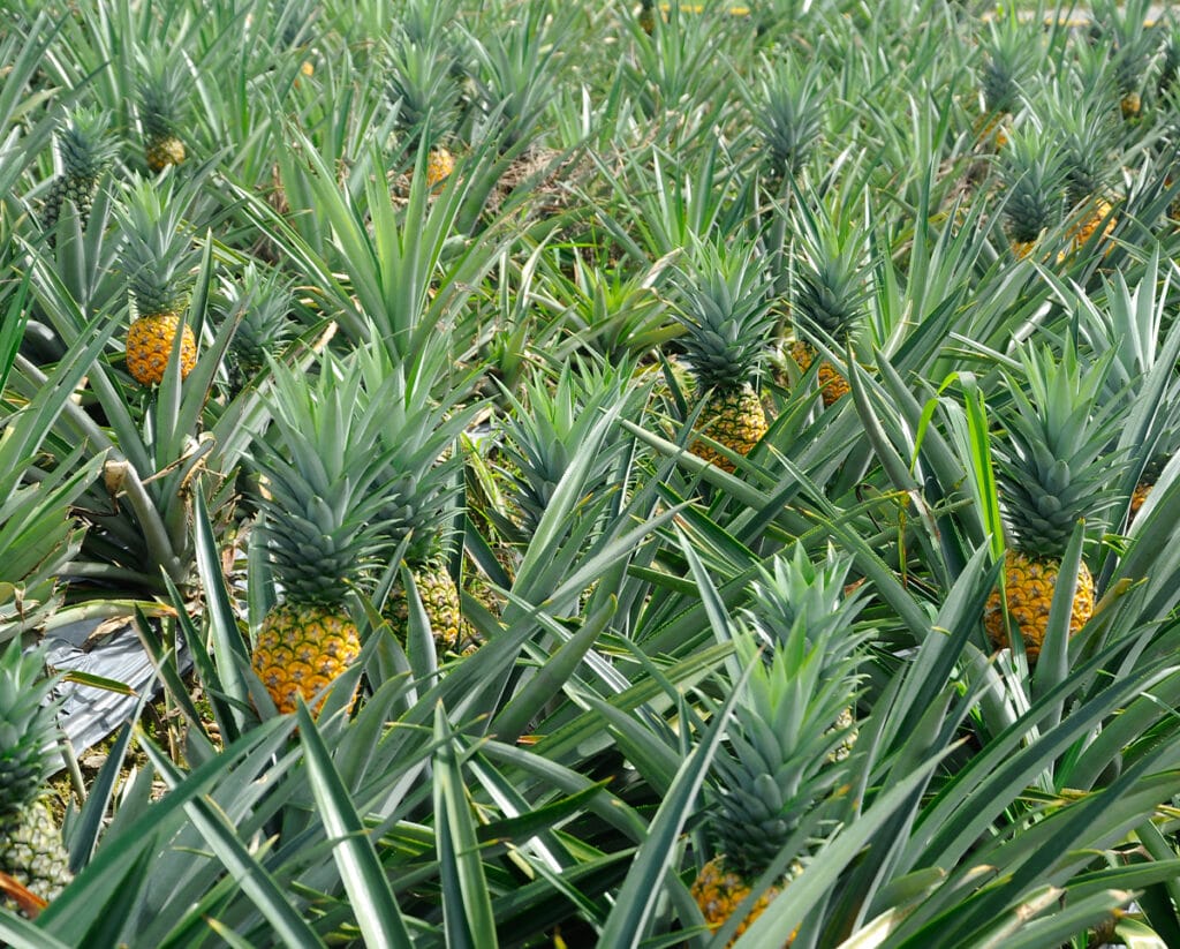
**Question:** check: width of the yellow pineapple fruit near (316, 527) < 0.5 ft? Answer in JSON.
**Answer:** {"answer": true}

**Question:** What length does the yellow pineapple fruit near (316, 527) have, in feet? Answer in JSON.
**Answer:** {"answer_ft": 1.2}

